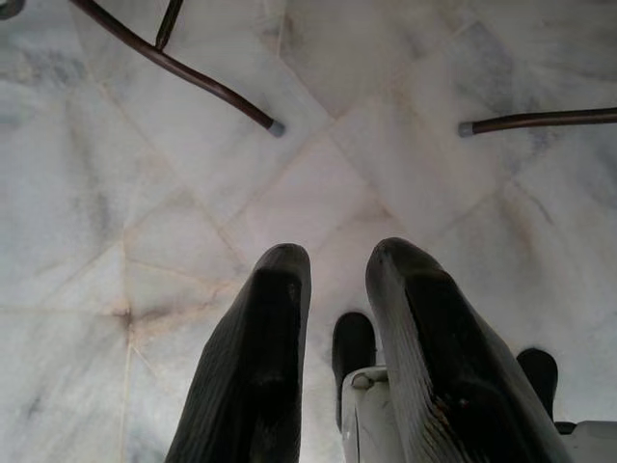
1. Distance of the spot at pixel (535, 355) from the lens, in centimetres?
Estimated at 65.4 centimetres.
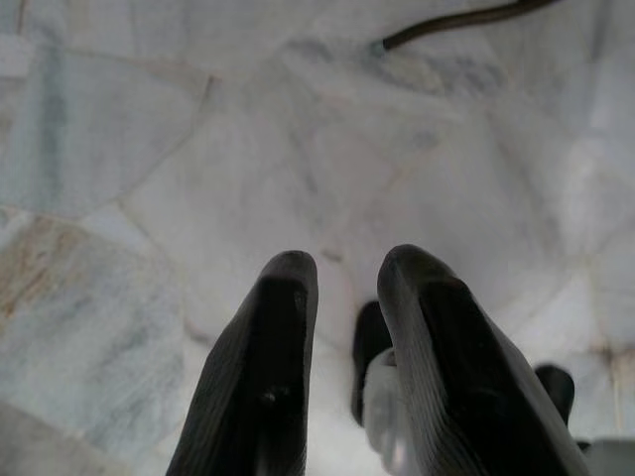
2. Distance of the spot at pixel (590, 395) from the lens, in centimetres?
Estimated at 63.8 centimetres.
